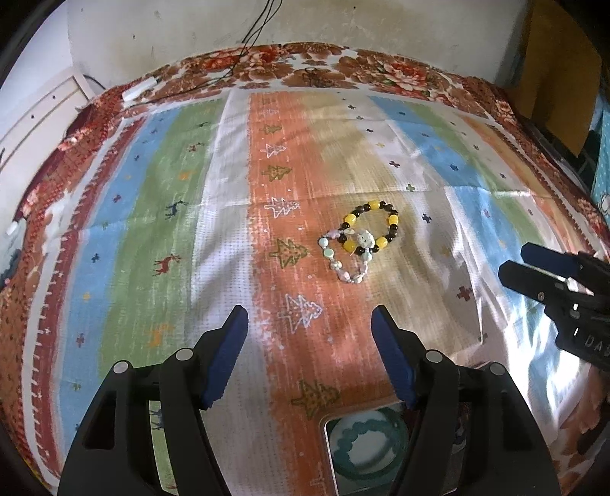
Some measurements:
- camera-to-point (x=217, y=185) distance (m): 0.300
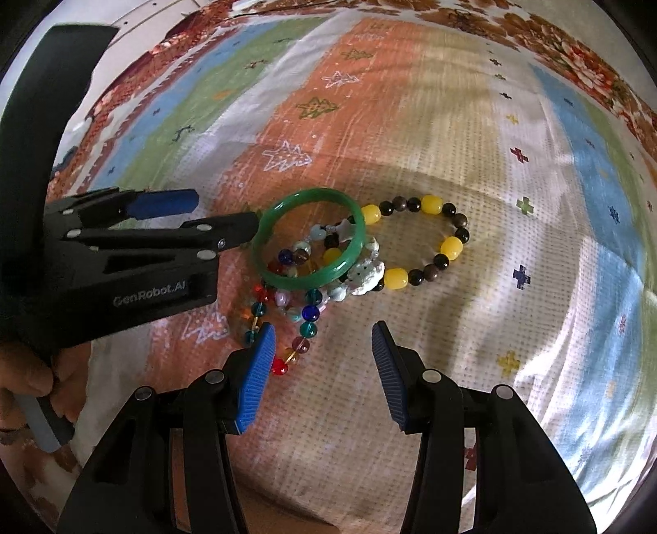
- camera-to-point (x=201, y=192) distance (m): 0.184
